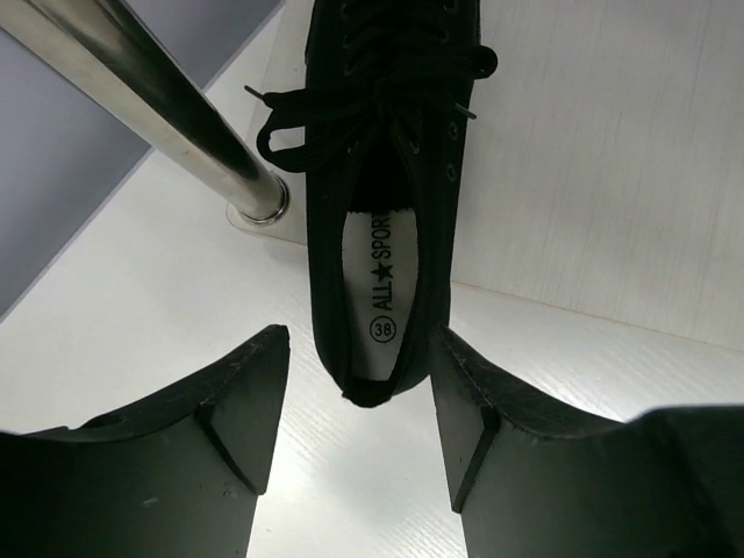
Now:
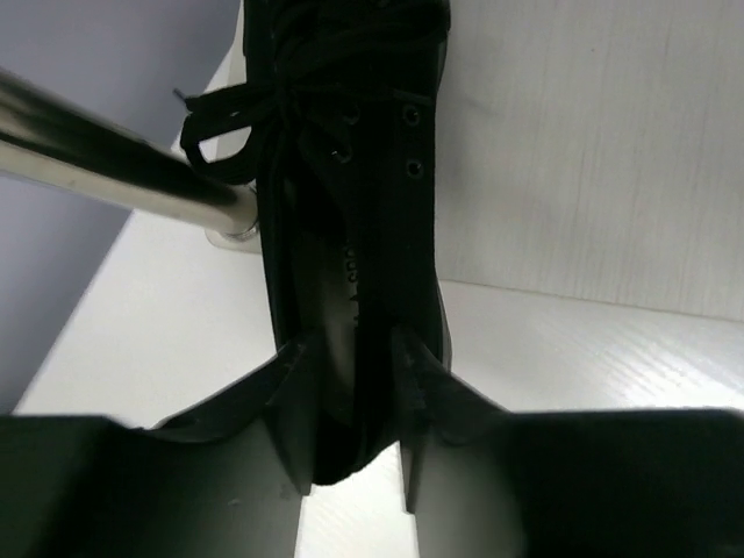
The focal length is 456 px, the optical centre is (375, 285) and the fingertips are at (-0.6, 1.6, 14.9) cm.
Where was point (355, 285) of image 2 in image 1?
[377, 261]
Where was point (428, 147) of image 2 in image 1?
[459, 156]
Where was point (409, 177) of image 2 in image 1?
[448, 178]
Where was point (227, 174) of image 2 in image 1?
[290, 162]
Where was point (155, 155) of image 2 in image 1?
[220, 123]
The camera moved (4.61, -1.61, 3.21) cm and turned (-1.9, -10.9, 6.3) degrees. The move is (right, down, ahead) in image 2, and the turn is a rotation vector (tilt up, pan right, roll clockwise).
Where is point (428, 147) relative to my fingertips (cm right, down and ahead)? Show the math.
In image 1: (459, 156)
Lens distortion: small
Corrected for the turn = (459, 156) rotated by (1.9, 10.9, -6.3) degrees = (537, 118)
Parallax in x = 537 - 428 = 109 px
Pixels from centre = 537 - 375 = 162 px
Depth = (focal length * move right - pixels from centre * move ahead) / parallax = (456 * 4.61 - 162 * 3.21) / 109 = (2102.16 - 520.02) / 109 = 1582.14 / 109 = 14.5 cm
Right of the camera = (x - centre x) * depth / focal length = (428 - 375) * 14.5 / 456 = 1.7 cm
Down from the camera = (y - centre y) * depth / focal length = (147 - 285) * 14.5 / 456 = -4.4 cm
From the fingertips = (right, down, depth) - fingertips = (1.7, -4.4, 14.5) - (-0.6, 1.6, 14.9) = (2.3, -6.0, -0.4) cm
Between the fingers? no
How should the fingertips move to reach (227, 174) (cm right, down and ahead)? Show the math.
In image 1: (290, 162)
Lens distortion: small
Corrected for the turn = (290, 162) rotated by (1.9, 10.9, -6.3) degrees = (364, 153)
Parallax in x = 364 - 227 = 137 px
Pixels from centre = 364 - 375 = -11 px
Depth = (focal length * move right - pixels from centre * move ahead) / parallax = (456 * 4.61 - (-11) * 3.21) / 137 = (2102.16 - (-35.31)) / 137 = 2137.47 / 137 = 15.6 cm
Right of the camera = (x - centre x) * depth / focal length = (227 - 375) * 15.6 / 456 = -5.1 cm
Down from the camera = (y - centre y) * depth / focal length = (174 - 285) * 15.6 / 456 = -3.8 cm
From the fingertips = (right, down, depth) - fingertips = (-5.1, -3.8, 15.6) - (-0.6, 1.6, 14.9) = (-4.5, -5.4, 0.7) cm
Between the fingers? no
